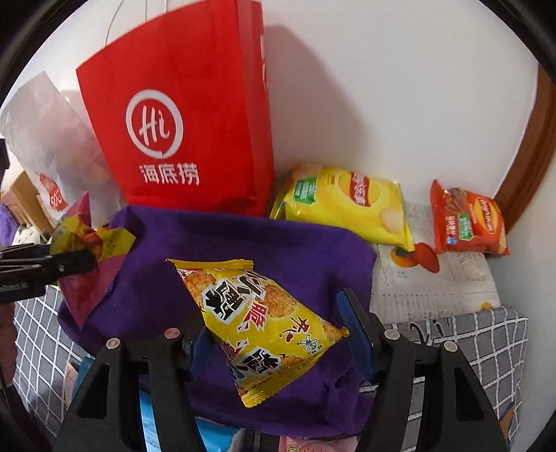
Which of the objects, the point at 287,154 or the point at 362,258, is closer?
the point at 362,258

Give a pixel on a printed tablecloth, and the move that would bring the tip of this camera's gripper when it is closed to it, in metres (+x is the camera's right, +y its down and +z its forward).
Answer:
(434, 289), offset (0.193, 0.030, 0.087)

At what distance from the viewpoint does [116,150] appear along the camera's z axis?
0.20m

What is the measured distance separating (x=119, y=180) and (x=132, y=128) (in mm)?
104

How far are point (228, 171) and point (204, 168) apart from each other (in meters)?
0.03

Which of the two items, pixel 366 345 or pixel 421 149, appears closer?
pixel 366 345

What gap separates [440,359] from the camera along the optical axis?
0.05 m

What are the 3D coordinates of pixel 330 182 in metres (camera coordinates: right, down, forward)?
(0.064, -0.070, 0.268)

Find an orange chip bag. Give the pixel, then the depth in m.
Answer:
[466,223], 0.238 m

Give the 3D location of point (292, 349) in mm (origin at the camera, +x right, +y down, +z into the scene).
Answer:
(4, 47, 81)

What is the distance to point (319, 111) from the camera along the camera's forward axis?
0.812 feet

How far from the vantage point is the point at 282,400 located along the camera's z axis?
143 millimetres

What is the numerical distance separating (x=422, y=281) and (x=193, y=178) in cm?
30.2

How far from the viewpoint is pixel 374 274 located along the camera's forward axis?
23.3 cm

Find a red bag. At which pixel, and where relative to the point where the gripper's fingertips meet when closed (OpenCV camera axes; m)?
[195, 122], offset (-0.083, -0.143, 0.039)

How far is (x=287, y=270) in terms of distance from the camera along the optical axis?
23.2 centimetres

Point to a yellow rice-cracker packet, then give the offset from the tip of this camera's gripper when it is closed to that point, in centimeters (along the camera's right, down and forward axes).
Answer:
(264, 320), offset (-0.8, -0.2, -4.5)

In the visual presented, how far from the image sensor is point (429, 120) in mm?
220

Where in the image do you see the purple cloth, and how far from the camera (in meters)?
(243, 240), 0.255 meters

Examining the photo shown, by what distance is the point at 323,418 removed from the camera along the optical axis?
12.2 centimetres

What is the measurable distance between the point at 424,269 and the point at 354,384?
7.36 inches

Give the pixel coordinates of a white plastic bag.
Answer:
(45, 139)

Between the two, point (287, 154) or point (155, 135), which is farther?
point (287, 154)
